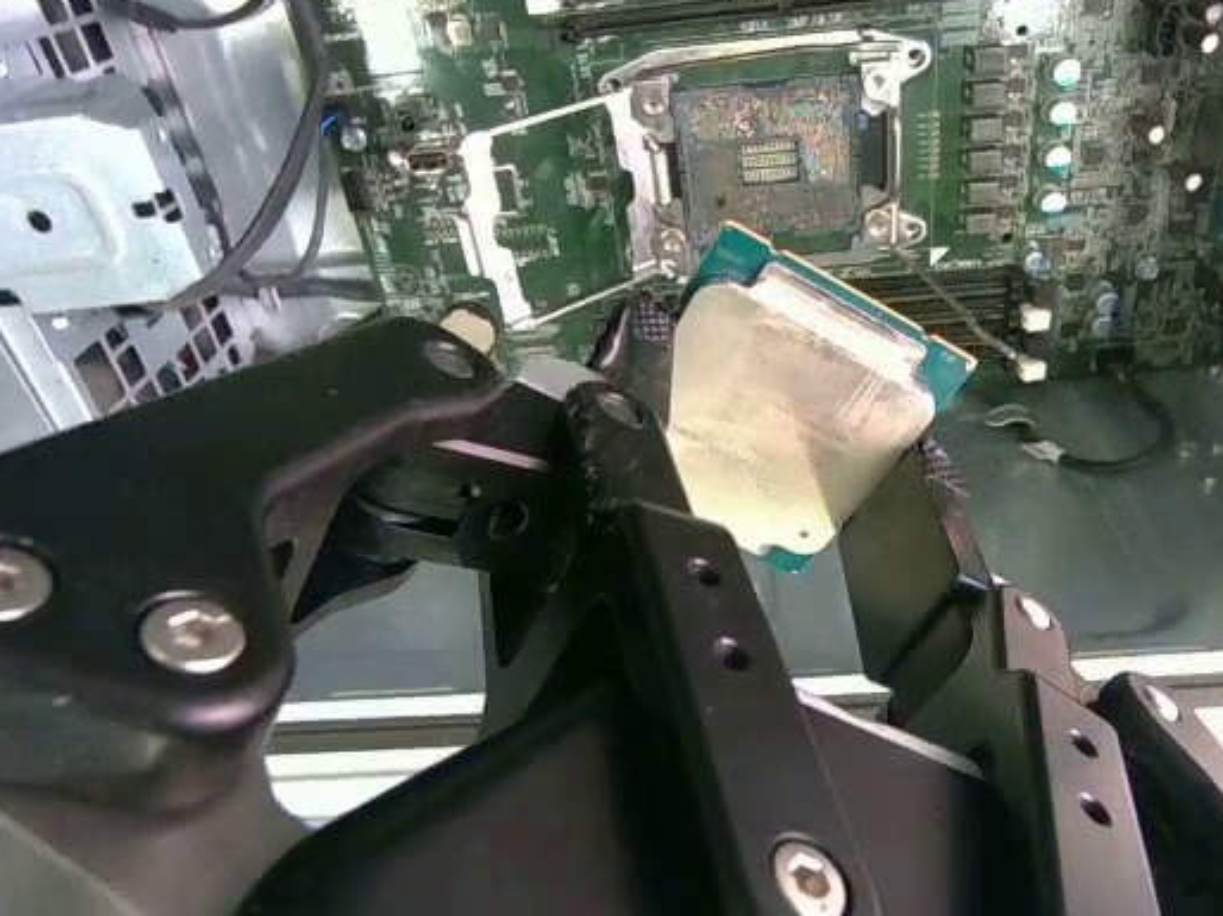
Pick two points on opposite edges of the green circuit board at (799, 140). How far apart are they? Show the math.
Actual size ≈ 28.2 cm
Opposite edges: (334, 140), (1207, 140)
Apparent size = 1207 − 334 = 873 px
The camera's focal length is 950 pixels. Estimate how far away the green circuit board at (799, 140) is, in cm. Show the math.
Depth = focal length × actual size / apparent size = 950 × 28.2 / 873 = 30.7 cm
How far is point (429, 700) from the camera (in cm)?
24.3
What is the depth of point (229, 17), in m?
0.289
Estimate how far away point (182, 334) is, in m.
0.324
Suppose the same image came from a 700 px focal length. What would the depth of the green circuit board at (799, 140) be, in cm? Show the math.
Depth = focal length × actual size / apparent size = 700 × 28.2 / 873 = 22.6 cm
